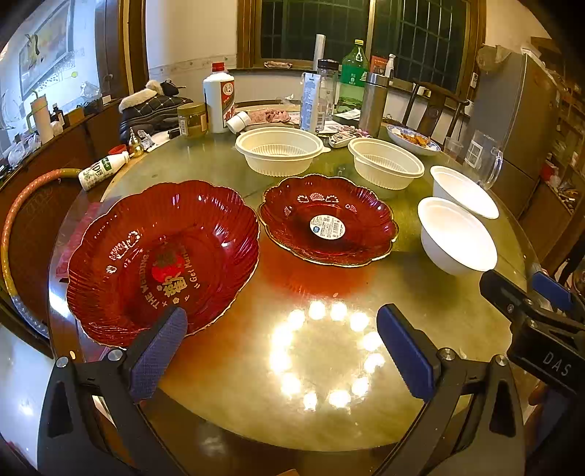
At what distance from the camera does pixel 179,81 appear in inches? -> 53.9
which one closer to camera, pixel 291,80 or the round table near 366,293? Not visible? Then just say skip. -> round table near 366,293
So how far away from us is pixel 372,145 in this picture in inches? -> 15.8
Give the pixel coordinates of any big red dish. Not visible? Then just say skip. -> 161,256
